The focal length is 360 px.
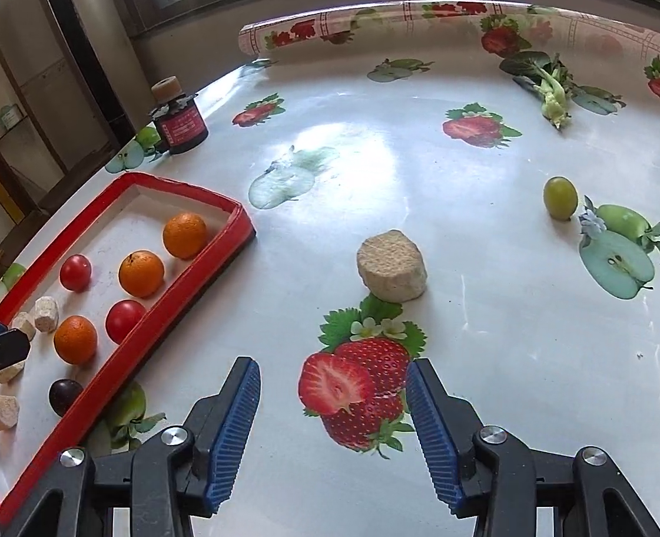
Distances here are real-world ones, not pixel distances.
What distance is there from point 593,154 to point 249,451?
1.145ft

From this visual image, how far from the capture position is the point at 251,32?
48.8 cm

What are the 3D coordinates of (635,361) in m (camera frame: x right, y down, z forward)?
(0.167, 0.050, 0.141)

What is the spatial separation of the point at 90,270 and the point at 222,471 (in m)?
0.282

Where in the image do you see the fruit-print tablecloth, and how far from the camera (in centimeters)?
(496, 315), 18.2 centimeters

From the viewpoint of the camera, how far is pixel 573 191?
197 mm

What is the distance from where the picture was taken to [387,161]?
0.292m

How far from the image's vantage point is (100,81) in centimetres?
141.4

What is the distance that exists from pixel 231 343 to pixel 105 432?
107 mm

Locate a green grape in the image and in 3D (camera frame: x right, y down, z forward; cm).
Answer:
(560, 197), at (15.1, -4.7, 20.1)

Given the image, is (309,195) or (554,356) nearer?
(554,356)

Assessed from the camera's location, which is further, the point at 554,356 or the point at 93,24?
the point at 93,24

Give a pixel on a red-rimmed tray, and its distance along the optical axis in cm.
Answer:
(178, 291), 21.3 cm

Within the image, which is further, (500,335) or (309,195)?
(309,195)

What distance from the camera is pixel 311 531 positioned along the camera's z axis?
5.19 inches

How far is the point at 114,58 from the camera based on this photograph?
1.412 m

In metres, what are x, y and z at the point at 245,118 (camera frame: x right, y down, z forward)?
(-0.107, -0.191, 0.425)

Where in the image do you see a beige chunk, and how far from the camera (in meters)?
(390, 267), 0.187 meters

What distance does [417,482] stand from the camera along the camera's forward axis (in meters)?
0.138

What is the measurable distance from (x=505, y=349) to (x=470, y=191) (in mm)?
128

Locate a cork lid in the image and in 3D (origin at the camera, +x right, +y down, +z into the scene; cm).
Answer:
(167, 89), at (-18.6, -20.6, 35.0)

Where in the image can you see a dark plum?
(66, 394)

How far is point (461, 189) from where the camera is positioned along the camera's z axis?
9.94 inches
